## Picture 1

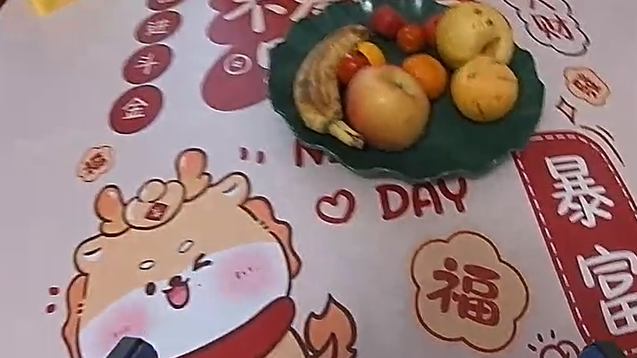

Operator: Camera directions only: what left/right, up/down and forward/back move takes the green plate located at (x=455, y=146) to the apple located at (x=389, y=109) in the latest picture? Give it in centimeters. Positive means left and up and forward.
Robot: +5.6, +2.1, -4.3
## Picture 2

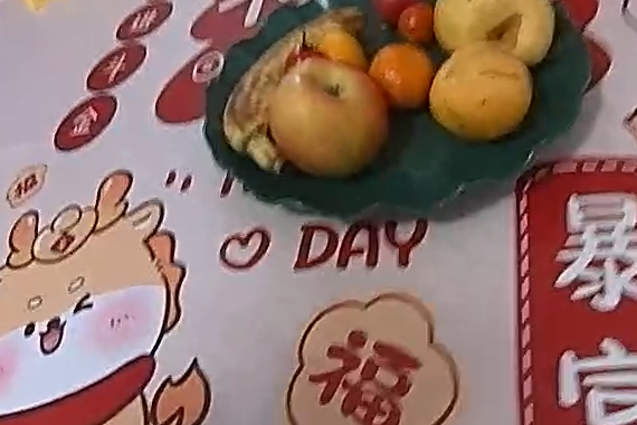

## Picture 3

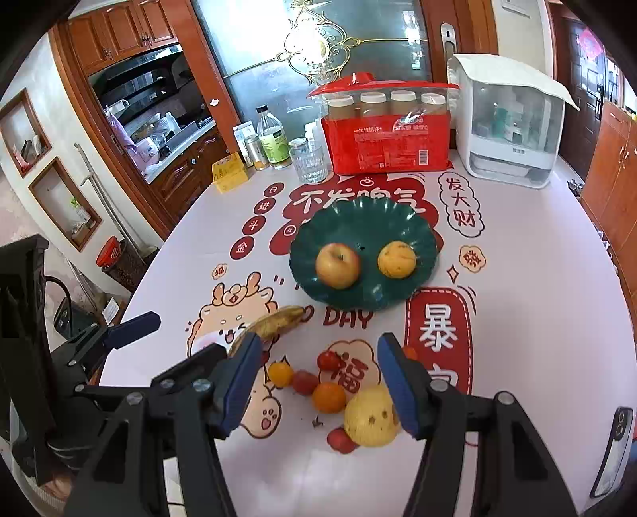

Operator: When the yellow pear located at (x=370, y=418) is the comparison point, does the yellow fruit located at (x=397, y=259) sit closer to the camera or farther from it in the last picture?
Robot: farther
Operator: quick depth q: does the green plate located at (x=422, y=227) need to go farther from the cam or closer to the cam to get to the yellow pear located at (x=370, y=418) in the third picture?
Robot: closer
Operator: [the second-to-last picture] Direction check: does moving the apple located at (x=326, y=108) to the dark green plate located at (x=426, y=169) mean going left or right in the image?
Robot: right
